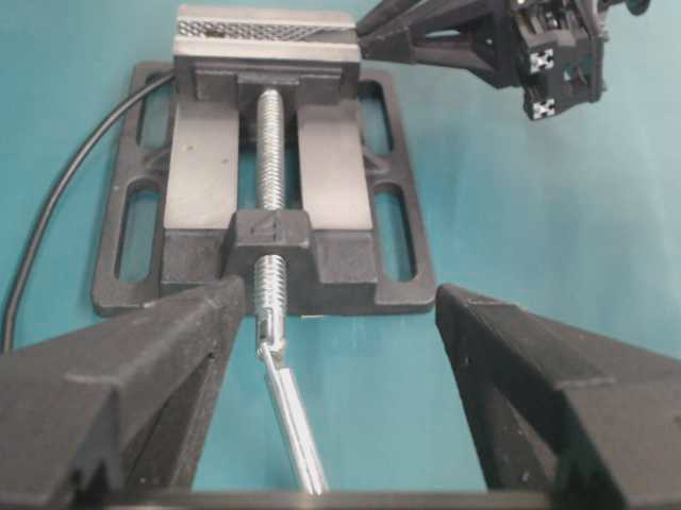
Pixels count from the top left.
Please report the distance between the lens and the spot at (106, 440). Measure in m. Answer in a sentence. In this image, the depth of the spot at (106, 440) is roughly 0.088 m.
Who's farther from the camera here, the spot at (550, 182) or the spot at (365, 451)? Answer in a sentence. When the spot at (550, 182) and the spot at (365, 451) are compared by camera distance, the farther is the spot at (550, 182).
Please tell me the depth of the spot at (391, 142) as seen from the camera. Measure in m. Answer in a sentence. The spot at (391, 142) lies at roughly 0.411 m from the camera.
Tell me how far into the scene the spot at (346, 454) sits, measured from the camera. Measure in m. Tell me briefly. The scene depth at the spot at (346, 454) is 0.290 m.
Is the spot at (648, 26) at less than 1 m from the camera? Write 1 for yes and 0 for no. 1
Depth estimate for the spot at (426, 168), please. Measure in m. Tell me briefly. The spot at (426, 168) is at a depth of 0.407 m.
